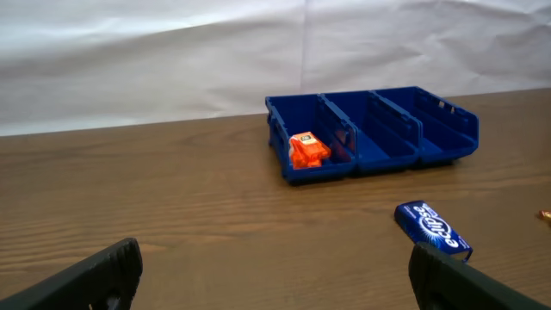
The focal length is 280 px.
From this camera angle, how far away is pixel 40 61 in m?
0.492

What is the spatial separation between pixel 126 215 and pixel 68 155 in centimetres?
22.2

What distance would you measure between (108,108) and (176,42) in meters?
0.191

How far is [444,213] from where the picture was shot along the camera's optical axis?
1.161 feet

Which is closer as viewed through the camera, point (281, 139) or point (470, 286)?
point (470, 286)

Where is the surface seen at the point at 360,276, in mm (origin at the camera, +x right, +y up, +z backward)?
(91, -122, -279)

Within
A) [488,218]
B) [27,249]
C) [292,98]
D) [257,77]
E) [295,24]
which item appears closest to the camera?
[27,249]

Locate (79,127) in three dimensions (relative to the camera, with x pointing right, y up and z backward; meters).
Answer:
(-0.386, 0.057, -0.564)

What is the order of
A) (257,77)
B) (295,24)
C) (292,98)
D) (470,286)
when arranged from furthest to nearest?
1. (257,77)
2. (295,24)
3. (292,98)
4. (470,286)

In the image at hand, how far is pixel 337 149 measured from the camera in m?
0.429

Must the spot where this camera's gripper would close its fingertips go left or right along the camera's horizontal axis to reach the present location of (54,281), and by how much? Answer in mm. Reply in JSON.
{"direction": "left", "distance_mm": 54}

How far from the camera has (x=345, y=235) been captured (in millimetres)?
326

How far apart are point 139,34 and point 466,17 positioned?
0.669 meters

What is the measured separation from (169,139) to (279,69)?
0.853 feet

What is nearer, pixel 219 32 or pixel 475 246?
pixel 475 246

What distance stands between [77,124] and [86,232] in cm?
32.6

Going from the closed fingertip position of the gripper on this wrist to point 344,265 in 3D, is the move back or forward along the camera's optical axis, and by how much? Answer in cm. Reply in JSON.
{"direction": "forward", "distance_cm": 19.5}

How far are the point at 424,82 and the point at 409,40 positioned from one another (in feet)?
0.390

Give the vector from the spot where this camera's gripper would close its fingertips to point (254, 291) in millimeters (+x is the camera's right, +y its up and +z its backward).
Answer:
(-15, -94, -170)

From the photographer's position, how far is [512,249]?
0.306m

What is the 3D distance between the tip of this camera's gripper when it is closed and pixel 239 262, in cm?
21.5

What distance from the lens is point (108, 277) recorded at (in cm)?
8.4

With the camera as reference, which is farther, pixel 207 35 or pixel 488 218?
pixel 207 35

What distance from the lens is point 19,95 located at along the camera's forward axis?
51.4 centimetres

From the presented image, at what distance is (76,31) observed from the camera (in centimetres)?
48.0

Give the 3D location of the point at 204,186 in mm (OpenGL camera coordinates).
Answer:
(-94, -44, -405)

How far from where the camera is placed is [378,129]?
491 mm
